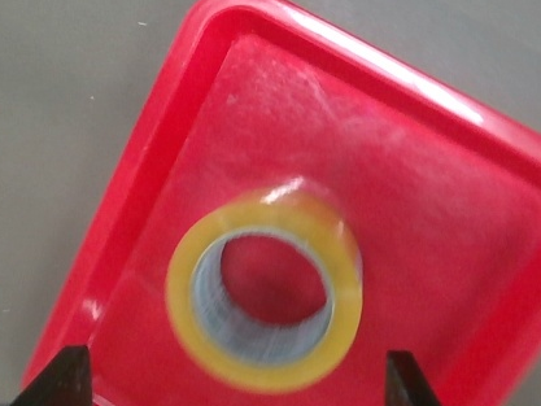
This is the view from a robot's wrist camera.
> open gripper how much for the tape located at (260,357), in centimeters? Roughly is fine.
approx. 11 cm
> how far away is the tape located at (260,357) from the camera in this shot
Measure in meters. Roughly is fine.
approx. 0.29 m
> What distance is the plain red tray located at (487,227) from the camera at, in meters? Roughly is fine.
approx. 0.30 m
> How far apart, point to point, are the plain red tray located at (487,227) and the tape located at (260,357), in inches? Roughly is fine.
approx. 6 in
